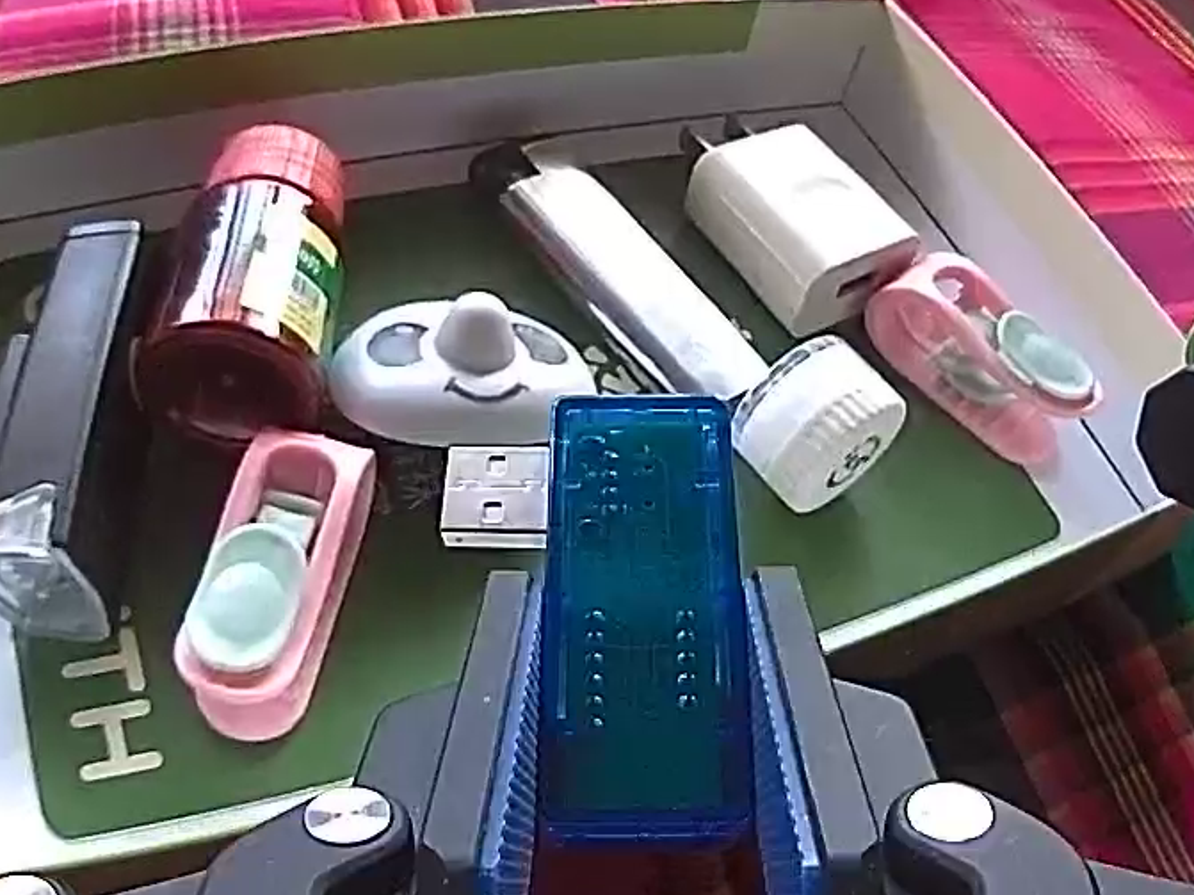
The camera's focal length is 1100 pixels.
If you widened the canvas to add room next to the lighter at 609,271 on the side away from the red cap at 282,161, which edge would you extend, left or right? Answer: right
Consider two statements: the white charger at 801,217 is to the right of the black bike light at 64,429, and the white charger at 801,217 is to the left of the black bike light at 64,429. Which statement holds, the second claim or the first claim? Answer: the first claim
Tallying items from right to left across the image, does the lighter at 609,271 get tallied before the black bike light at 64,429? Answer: yes
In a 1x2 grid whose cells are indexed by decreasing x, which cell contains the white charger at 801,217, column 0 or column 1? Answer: column 0
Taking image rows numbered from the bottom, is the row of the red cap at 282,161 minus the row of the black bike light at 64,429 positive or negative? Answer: positive
